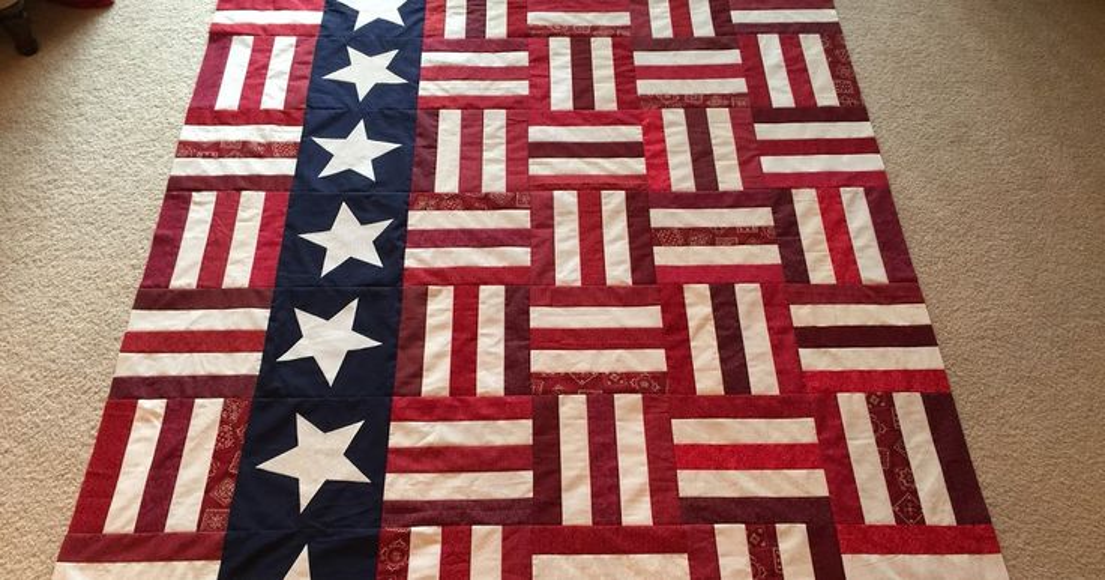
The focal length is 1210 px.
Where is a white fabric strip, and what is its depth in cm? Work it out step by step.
Position in the image: (752, 483)
Edge pixels: (679, 483), (826, 484)
Apparent size = √((826 - 679)² + (484 - 483)²) = 147 px
Real size ≈ 25.5 cm
Distance from the camera = focal length × real size / apparent size = 1210 × 25.5 / 147 = 209.9 cm
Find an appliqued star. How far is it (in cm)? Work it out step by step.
Position in the image: (317, 460)
Edge pixels: (289, 477), (364, 422)
Apparent size = √((364 - 289)² + (477 - 422)²) = 93 px
Real size ≈ 16.1 cm
Distance from the camera = focal length × real size / apparent size = 1210 × 16.1 / 93 = 209.5 cm
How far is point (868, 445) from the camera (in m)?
2.132
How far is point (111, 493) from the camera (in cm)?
206.3
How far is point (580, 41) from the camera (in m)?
2.701
